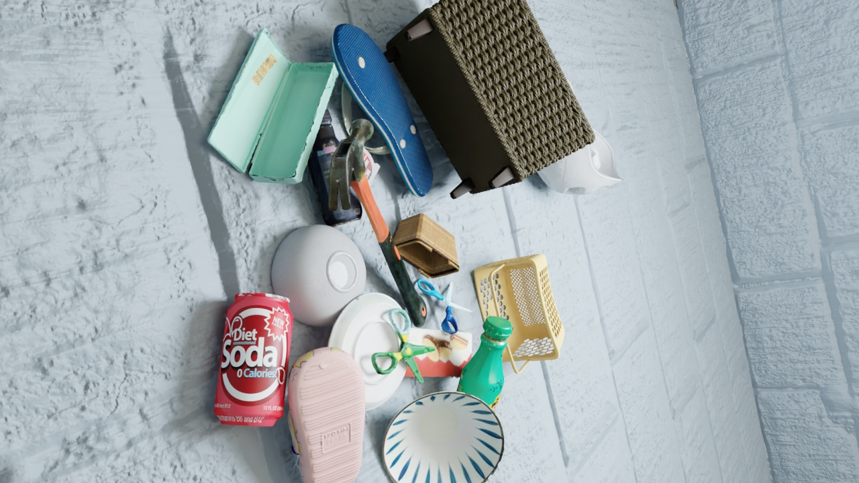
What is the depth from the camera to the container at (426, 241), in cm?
98.0
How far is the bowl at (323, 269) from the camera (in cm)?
80.4
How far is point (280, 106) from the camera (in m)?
0.73
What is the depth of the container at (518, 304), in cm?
109.6
